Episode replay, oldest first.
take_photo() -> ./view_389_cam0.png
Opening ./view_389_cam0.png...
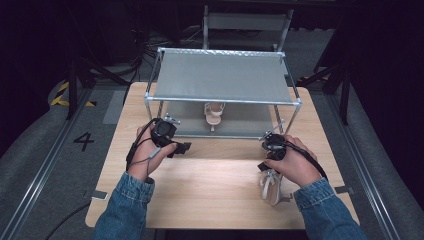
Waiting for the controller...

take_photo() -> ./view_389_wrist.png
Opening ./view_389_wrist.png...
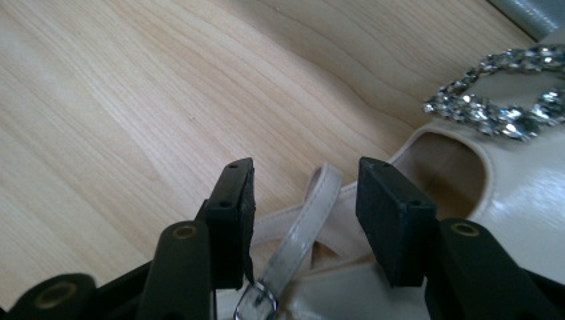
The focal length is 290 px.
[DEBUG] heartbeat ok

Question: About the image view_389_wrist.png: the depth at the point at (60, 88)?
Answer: ~16.4 cm

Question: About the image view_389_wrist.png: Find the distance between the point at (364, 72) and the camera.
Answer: ~15.4 cm

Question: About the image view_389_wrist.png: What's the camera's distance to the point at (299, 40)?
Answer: ~15.5 cm

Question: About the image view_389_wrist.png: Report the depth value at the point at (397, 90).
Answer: ~15.3 cm

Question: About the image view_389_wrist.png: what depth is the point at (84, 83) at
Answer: ~16.3 cm

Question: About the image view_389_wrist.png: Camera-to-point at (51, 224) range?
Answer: ~16.7 cm

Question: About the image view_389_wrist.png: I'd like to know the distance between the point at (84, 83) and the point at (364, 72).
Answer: ~15.6 cm

